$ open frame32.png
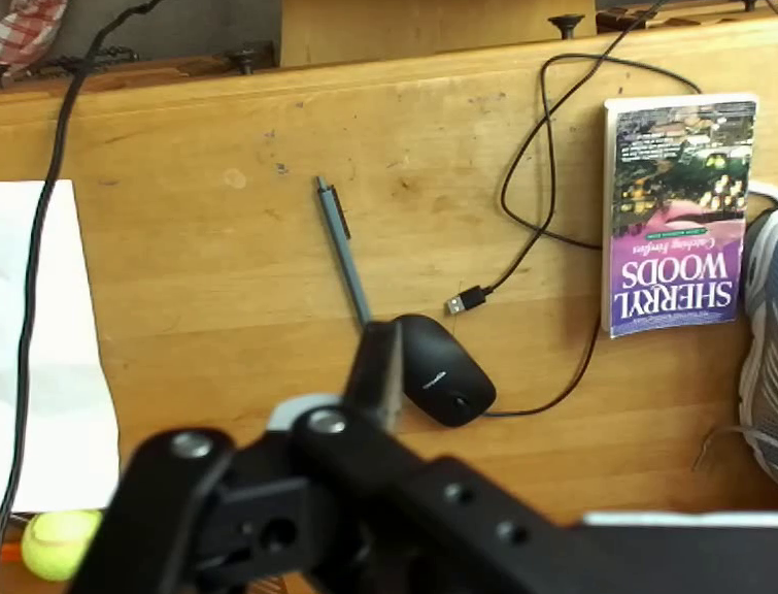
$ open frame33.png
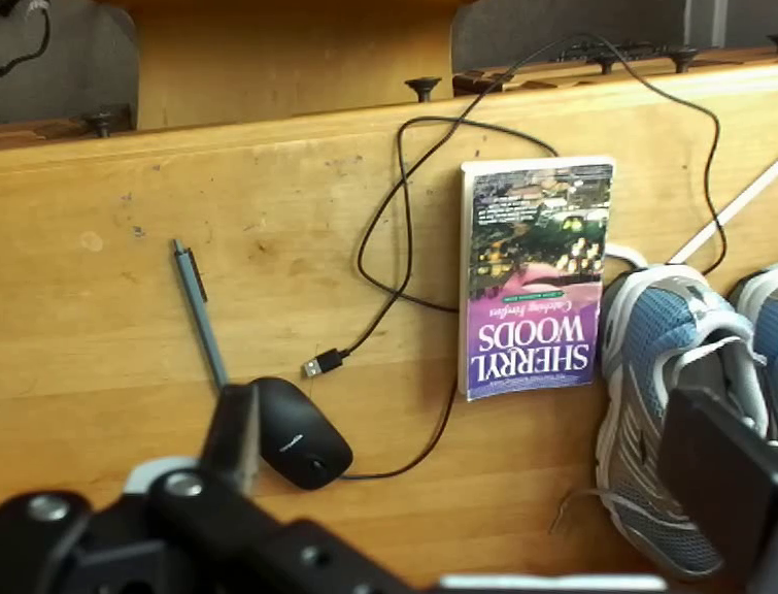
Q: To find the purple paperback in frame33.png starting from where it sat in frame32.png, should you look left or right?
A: Left
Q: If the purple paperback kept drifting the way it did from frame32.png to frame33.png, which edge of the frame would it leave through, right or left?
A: Left
